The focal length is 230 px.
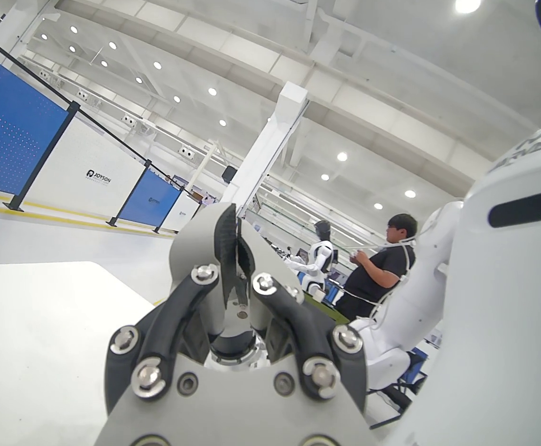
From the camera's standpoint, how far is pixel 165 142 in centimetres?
627.9

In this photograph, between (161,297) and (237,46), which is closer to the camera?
(161,297)

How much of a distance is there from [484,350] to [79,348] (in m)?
0.55

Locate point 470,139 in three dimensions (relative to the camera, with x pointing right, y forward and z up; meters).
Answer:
(3.049, 3.602, 1.267)

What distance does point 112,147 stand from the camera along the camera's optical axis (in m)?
2.53

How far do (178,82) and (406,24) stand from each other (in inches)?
192.99

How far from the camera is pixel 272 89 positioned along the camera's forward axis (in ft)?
15.20

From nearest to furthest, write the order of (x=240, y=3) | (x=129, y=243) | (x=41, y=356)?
(x=41, y=356) < (x=129, y=243) < (x=240, y=3)

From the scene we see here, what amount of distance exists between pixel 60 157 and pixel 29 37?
6813mm

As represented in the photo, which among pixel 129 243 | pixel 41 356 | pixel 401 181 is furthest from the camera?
pixel 401 181

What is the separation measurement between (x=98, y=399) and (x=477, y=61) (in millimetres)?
4111

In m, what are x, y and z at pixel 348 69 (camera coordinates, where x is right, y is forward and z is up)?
(1.212, 3.579, 2.369)

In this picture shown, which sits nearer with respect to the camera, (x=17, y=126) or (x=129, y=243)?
(x=17, y=126)

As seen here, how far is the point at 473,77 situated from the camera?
2.80 metres

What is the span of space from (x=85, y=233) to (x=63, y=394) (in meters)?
2.68

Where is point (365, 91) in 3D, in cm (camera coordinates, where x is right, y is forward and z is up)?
(153.4, 376.5, 212.2)

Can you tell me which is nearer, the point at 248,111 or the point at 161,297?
the point at 161,297

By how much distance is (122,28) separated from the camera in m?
4.64

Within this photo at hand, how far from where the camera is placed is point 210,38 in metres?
4.10

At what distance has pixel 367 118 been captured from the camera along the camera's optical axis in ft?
12.40

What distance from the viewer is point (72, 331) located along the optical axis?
1.233ft

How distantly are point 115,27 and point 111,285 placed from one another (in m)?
7.00

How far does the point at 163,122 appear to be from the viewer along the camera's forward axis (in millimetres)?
6246
